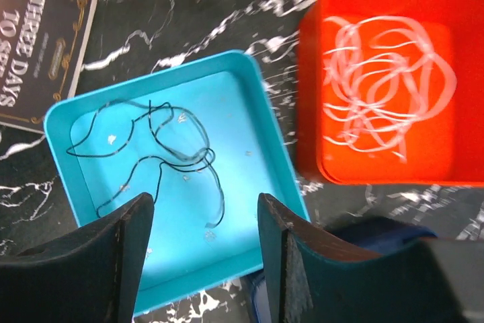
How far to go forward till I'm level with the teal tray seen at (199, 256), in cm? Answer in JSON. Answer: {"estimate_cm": 3.6}
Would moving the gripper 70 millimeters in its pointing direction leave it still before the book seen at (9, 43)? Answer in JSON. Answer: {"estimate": true}
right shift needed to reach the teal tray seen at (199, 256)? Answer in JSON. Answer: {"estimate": false}
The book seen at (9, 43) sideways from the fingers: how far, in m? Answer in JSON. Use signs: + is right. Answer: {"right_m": -0.187}
